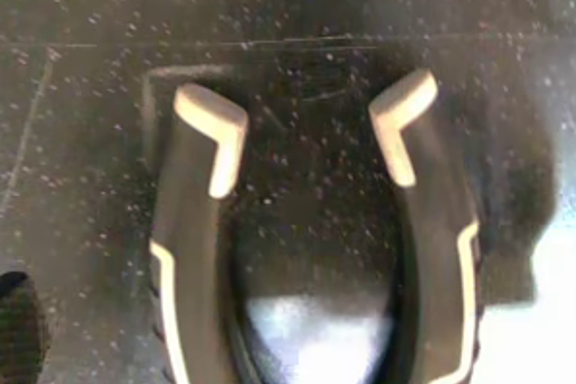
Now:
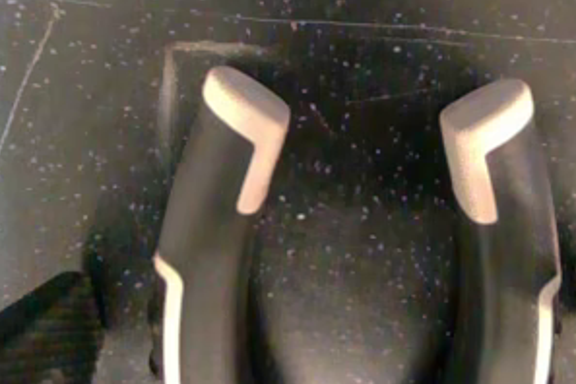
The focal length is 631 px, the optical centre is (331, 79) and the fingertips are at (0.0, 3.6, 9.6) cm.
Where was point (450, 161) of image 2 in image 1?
[379, 141]
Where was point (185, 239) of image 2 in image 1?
[171, 224]
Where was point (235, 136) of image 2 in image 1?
[203, 138]
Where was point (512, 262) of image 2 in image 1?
[433, 217]
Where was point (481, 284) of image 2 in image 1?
[413, 238]
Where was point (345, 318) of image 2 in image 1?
[313, 283]
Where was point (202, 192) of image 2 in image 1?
[181, 188]
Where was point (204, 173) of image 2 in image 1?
[181, 172]
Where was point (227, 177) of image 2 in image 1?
[199, 172]
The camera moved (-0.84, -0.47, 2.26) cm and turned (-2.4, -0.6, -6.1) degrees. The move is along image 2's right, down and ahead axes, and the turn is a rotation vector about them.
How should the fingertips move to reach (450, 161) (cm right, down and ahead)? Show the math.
Match in image 1: (379, 141)
Lens distortion: small
Without the rotation = (379, 141) rotated by (2.4, 0.6, 6.1) degrees = (380, 120)
Parallax in x = 380 − 450 = -70 px
Pixels from centre = 380 − 331 = 49 px
Depth = (focal length × move right − pixels from centre × move ahead) ÷ parallax = (631 × (-0.84) − 49 × 2.26) ÷ (-70) = (-530.04 − 110.74) ÷ (-70) = -640.78 ÷ (-70) = 9.2 cm
Right of the camera = (x − centre x) × depth ÷ focal length = (450 − 331) × 9.2 ÷ 631 = 1.7 cm
Down from the camera = (y − centre y) × depth ÷ focal length = (161 − 79) × 9.2 ÷ 631 = 1.2 cm
From the fingertips = (right, down, depth) − fingertips = (1.7, 1.2, 9.2) − (0.0, 3.6, 9.6) = (1.7, -2.4, -0.4) cm
Between the fingers? no
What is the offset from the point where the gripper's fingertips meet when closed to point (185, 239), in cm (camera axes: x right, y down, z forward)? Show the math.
Match in image 1: (171, 224)
Lens distortion: small
Without the rotation = (171, 224) rotated by (2.4, 0.6, 6.1) degrees = (166, 179)
Parallax in y = 179 − 239 = -60 px
Pixels from centre = 179 − 79 = 100 px
Depth = (focal length × move down − pixels from centre × move ahead) ÷ parallax = (631 × (-0.47) − 100 × 2.26) ÷ (-60) = (-296.57 − 226) ÷ (-60) = -522.57 ÷ (-60) = 8.7 cm
Right of the camera = (x − centre x) × depth ÷ focal length = (185 − 331) × 8.7 ÷ 631 = -2.0 cm
Down from the camera = (y − centre y) × depth ÷ focal length = (239 − 79) × 8.7 ÷ 631 = 2.2 cm
From the fingertips = (right, down, depth) − fingertips = (-2.0, 2.2, 8.7) − (0.0, 3.6, 9.6) = (-2.0, -1.4, -0.9) cm
Between the fingers? maybe
